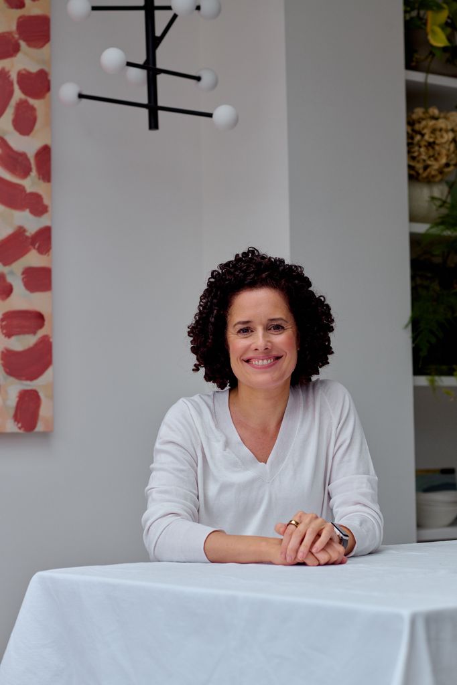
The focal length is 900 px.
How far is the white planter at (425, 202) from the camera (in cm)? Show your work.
Endpoints: (428, 183), (428, 223)
Real size ≈ 13.5 cm
Apparent size = 223 - 183 = 40 px
Depth = focal length · real size / apparent size = 900 · 13.5 / 40 = 303.8 cm
